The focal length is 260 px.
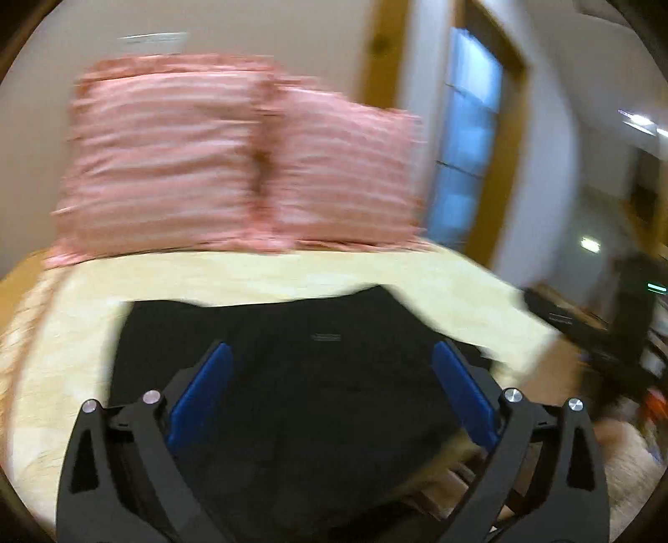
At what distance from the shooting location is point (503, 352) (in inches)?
12.62

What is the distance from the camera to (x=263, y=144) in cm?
51.8

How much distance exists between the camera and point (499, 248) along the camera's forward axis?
156.5 centimetres

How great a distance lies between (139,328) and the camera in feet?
0.718

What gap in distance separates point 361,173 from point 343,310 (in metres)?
0.350

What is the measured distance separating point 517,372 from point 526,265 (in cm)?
221.1

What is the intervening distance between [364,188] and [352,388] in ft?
1.464

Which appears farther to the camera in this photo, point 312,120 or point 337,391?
point 312,120

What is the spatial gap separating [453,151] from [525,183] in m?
0.717

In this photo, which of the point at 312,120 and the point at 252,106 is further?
the point at 312,120

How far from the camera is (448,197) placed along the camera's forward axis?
1449mm

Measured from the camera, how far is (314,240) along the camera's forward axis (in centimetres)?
55.8

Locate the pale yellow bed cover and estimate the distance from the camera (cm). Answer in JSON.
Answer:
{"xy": [292, 275], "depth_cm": 43.5}

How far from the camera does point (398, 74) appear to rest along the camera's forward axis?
620 millimetres

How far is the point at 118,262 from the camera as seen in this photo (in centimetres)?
34.8

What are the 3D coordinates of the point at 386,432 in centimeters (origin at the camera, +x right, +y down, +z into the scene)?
(4.5, 13.7, 18.6)

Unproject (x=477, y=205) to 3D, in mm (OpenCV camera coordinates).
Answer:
(1072, -502, 1653)

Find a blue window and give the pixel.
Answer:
(472, 137)

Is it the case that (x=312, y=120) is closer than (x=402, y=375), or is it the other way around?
(x=402, y=375)
